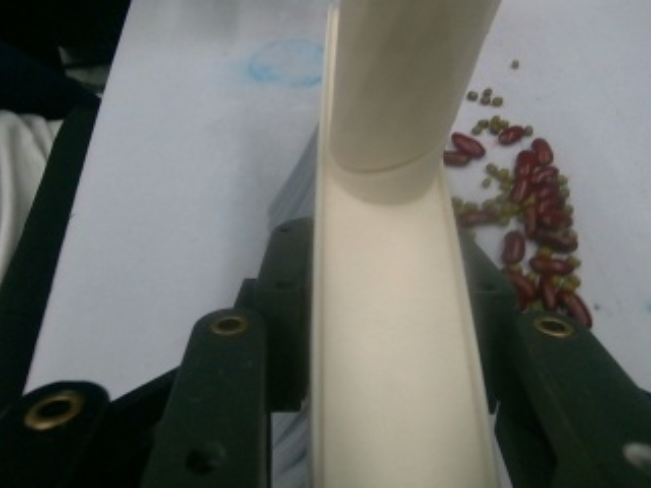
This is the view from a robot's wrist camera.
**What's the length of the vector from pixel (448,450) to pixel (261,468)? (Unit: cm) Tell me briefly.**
roughly 3.0 cm

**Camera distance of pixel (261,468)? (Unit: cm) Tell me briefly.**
Looks like 4.7 cm.

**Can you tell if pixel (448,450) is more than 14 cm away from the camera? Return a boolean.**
false

